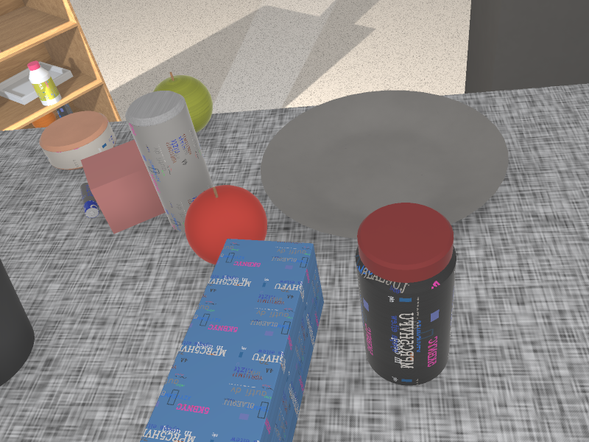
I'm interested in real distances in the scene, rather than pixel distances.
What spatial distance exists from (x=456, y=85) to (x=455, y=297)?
6.581 feet

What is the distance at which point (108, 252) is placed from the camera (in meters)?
0.532

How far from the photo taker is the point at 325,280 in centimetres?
46.3

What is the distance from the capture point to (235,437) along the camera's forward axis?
29.6cm

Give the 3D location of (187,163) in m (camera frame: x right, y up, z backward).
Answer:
(-0.096, 0.051, -0.479)

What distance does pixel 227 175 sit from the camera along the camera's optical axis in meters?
0.595

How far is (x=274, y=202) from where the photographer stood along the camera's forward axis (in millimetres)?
512

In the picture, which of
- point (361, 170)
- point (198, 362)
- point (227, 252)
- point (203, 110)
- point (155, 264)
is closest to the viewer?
point (198, 362)

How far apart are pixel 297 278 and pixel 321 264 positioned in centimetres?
10.6

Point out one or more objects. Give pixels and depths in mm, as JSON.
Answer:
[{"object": "plate", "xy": [383, 159], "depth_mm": 567}, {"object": "cube", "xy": [122, 186], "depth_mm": 524}, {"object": "can", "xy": [169, 151], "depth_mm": 463}]

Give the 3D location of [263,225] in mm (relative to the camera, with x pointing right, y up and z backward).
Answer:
(-27, -4, -470)

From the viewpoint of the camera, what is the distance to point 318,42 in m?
2.753

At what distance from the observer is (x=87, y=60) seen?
5.069ft

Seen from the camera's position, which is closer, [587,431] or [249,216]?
[587,431]

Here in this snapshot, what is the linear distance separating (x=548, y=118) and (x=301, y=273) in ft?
1.216

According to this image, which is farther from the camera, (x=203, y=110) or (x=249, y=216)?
(x=203, y=110)

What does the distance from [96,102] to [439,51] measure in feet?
5.196

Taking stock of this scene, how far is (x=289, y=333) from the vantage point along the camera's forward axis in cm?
34.4
